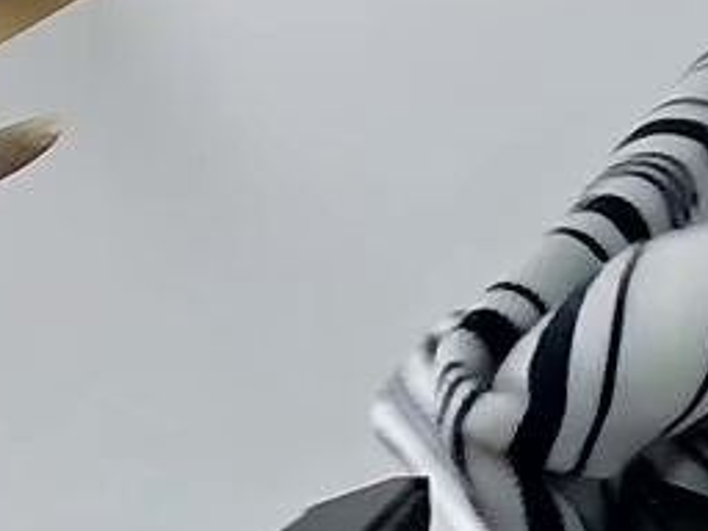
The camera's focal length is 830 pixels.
Can you tell me whether point <6, 112> or point <518, 443> is closer to the camera?
Point <518, 443>

What's the depth to point <615, 333>?
8.0 centimeters

Would you say point <396, 510> sits under 16 centimeters away from the camera? Answer yes or no.
Yes

Where along the depth axis is point <612, 418>, counting from the camera?
7.9 centimeters

How far away from the viewer does point <579, 385> sit?
7.9 centimeters

What depth does the camera see point <590, 410> at?
7.9 centimeters

